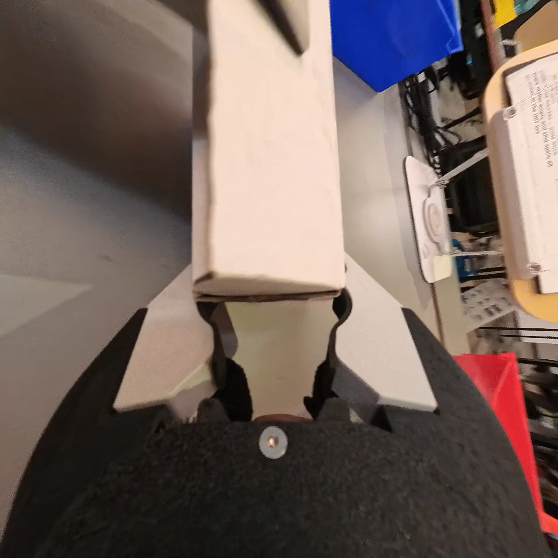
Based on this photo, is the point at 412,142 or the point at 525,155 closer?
the point at 525,155

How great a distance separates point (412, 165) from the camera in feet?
1.398

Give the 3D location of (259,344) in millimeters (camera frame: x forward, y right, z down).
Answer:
(181, -15, 49)

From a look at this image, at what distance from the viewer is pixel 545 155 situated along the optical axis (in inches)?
11.58

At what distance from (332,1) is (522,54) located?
25.6 cm

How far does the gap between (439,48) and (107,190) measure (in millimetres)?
414

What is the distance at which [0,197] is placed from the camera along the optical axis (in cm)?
10.2

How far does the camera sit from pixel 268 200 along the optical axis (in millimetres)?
65

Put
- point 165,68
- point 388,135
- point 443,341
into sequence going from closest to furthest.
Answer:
point 165,68, point 388,135, point 443,341

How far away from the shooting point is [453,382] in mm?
65

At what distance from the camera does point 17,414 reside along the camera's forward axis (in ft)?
0.326

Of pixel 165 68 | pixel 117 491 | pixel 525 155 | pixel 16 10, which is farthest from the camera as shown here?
pixel 525 155

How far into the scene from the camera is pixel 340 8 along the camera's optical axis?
0.240 meters

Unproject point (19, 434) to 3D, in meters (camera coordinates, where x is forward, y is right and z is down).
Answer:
(0.099, -0.106, 0.064)

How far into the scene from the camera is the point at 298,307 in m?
0.212

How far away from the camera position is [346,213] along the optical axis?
0.279 meters

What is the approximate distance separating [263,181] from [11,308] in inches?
4.79

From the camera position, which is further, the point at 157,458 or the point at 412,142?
the point at 412,142

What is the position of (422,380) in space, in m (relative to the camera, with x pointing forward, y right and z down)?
(0.066, 0.039, 0.027)

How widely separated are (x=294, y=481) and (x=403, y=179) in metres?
0.459

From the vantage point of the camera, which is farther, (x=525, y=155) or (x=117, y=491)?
(x=525, y=155)

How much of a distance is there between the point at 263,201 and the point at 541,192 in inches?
16.17

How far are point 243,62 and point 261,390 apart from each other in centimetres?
18.0
